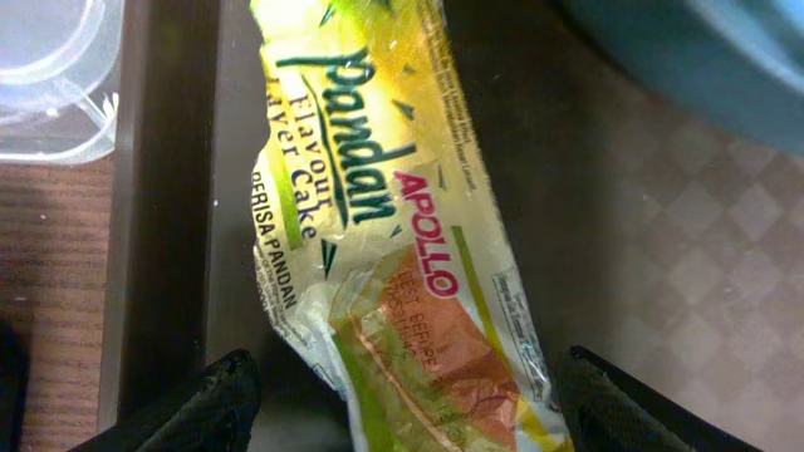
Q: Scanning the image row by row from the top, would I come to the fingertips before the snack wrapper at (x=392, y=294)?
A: No.
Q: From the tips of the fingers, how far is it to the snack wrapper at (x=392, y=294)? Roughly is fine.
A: 2 cm.
